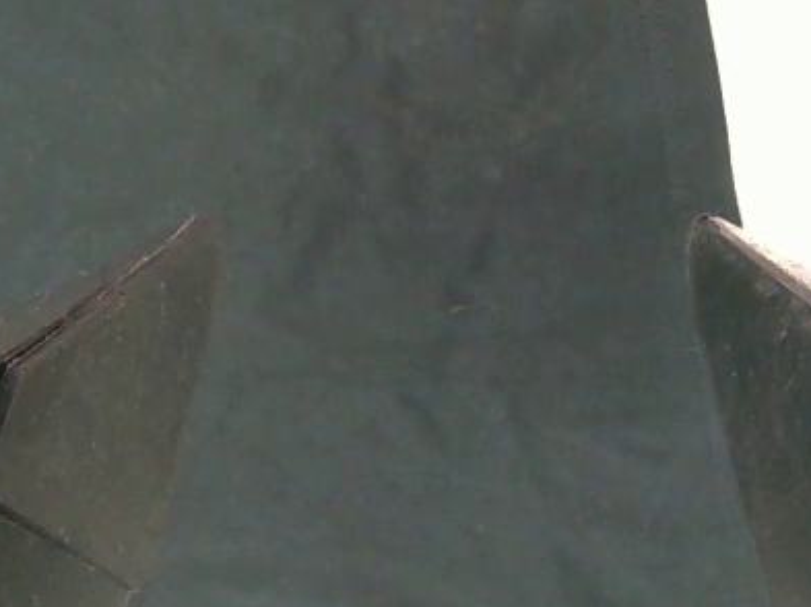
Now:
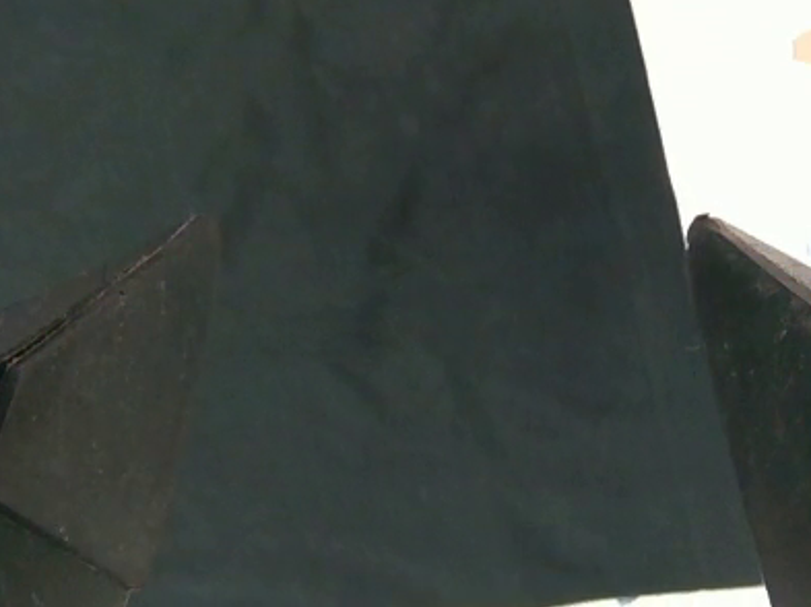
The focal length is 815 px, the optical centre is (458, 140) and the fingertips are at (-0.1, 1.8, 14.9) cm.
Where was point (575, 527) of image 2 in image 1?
[624, 571]
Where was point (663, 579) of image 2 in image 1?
out of view
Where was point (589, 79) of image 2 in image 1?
[670, 136]
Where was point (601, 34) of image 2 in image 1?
[687, 95]
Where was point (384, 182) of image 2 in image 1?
[464, 224]
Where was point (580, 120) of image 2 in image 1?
[660, 175]
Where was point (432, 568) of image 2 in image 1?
[480, 600]
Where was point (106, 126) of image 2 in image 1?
[199, 152]
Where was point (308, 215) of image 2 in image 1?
[386, 251]
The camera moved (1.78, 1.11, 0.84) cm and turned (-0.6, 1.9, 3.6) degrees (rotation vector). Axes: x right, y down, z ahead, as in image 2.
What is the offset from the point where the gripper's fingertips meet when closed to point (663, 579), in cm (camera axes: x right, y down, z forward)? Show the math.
Match in image 1: out of view, so can't triangulate
Depth by eye ≈ 27.3 cm
Right of the camera ≈ 7.0 cm
Down from the camera ≈ 14.9 cm
Offset = (right, down, depth) − fingertips = (7.0, 14.9, 27.3) − (-0.1, 1.8, 14.9) = (7.1, 13.1, 12.4) cm
Between the fingers? no
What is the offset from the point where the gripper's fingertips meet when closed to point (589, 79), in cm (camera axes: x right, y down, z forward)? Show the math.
Match in image 1: (670, 136)
Lens distortion: small
With the camera's turn undone = (670, 136) rotated by (0.6, -1.9, -3.6) degrees = (641, 115)
Disparity in x = 641 − 589 = 52 px
Pixels from centre = 641 − 458 = 183 px
Depth = (focal length × move right − pixels from centre × move ahead) / disparity = (815 × 1.78 − 183 × 0.84) / 52 = (1450.7 − 153.72) / 52 = 1296.98 / 52 = 24.9 cm
Right of the camera = (x − centre x) × depth / focal length = (589 − 458) × 24.9 / 815 = 4.0 cm
Down from the camera = (y − centre y) × depth / focal length = (79 − 140) × 24.9 / 815 = -1.9 cm
Offset = (right, down, depth) − fingertips = (4.0, -1.9, 24.9) − (-0.1, 1.8, 14.9) = (4.1, -3.7, 10.0) cm
Between the fingers? no
